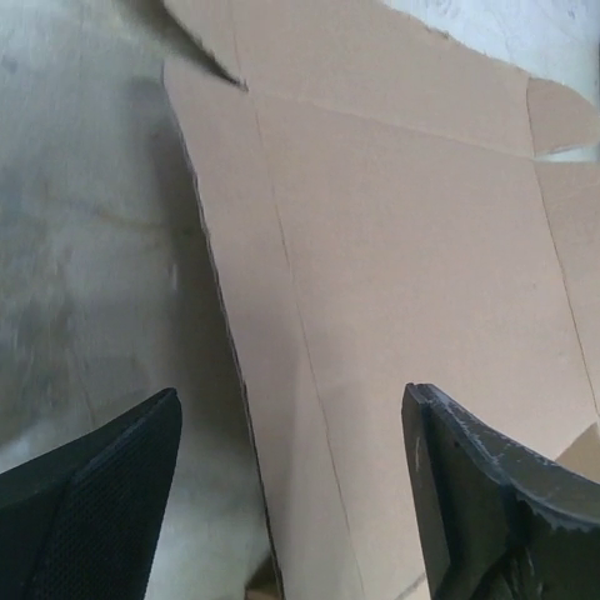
- Is the gripper pointing at the cardboard at pixel (428, 256) tightly enough, meaning within 2.9 centimeters?
- No
- Along the approach direction, how far is the cardboard at pixel (428, 256) past the fingertips?
- Something like 9.9 centimeters.
